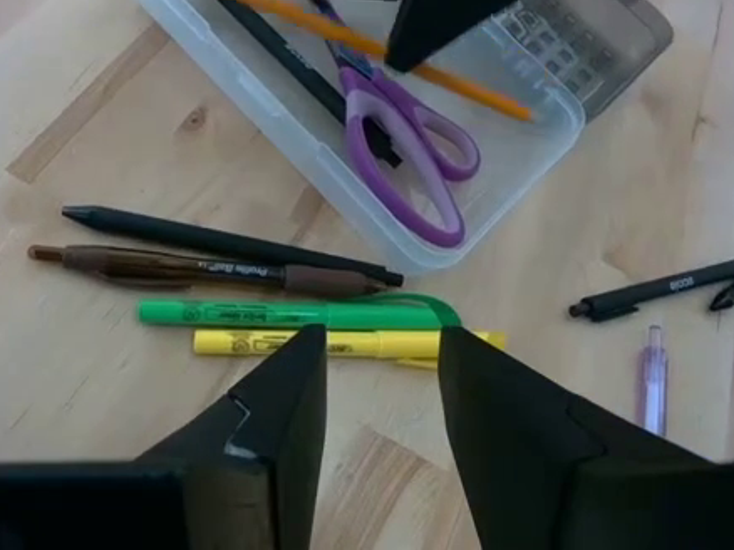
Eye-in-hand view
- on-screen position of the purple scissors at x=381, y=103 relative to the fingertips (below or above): above
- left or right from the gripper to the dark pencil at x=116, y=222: left
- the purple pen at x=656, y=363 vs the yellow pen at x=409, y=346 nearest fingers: yellow pen
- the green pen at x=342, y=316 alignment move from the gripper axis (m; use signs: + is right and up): -0.007, -0.049
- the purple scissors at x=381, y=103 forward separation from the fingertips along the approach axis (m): 0.184
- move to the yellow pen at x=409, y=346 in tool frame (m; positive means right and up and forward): 0.022, -0.063, 0.112
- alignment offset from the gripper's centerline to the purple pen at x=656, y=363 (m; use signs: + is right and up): 0.154, -0.092
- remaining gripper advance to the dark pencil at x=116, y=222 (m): 0.117
